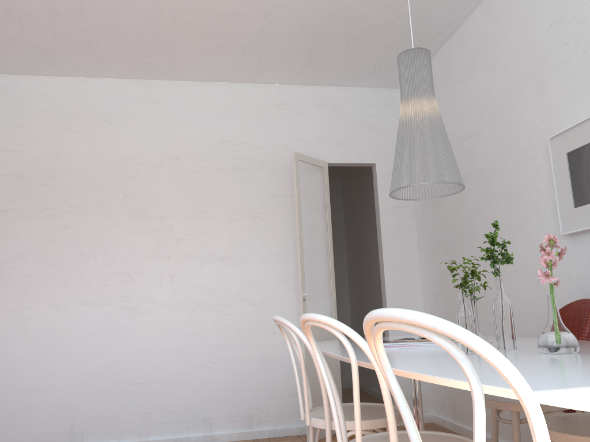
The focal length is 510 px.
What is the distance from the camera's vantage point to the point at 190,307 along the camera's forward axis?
3.99 m

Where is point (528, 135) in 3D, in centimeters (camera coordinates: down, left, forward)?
(-54, -134, 294)

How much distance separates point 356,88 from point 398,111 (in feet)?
1.43

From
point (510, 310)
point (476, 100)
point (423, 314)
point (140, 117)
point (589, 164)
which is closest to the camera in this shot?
point (423, 314)

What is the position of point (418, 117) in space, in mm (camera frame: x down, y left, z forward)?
(-441, -480, 1994)

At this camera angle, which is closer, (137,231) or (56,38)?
(56,38)

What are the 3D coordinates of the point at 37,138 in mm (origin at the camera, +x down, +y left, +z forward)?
(-713, 2016, 4004)

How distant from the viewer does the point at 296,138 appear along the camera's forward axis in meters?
4.39

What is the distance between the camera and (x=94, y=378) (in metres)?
3.78

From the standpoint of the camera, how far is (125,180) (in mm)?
4072

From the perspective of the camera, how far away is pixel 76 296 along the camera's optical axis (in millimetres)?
3860

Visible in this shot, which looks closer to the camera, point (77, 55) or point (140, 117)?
point (77, 55)

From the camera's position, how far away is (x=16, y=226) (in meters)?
3.87

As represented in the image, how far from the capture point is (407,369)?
4.05ft

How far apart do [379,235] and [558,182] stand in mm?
1928

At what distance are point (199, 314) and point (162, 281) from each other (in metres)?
0.39

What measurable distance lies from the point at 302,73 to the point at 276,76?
0.22 meters

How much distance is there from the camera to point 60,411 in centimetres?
370

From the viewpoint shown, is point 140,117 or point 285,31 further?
point 140,117

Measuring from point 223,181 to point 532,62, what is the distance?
2404 millimetres

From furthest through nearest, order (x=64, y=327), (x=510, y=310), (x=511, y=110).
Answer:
(x=64, y=327) → (x=511, y=110) → (x=510, y=310)

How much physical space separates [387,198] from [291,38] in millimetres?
1578

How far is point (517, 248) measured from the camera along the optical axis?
3061mm
